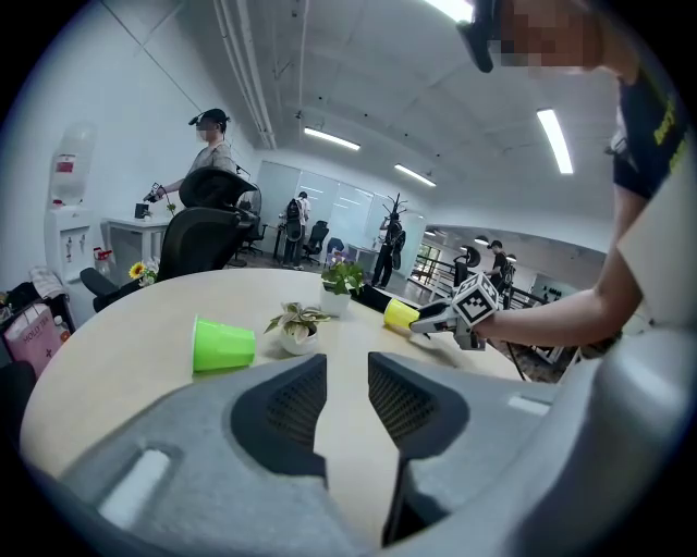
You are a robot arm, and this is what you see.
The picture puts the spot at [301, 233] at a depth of 317.6 cm.
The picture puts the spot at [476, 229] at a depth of 361.0 cm.
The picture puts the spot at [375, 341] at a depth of 34.6 cm.
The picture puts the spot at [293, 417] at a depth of 7.0 cm.
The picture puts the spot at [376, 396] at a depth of 9.7 cm.
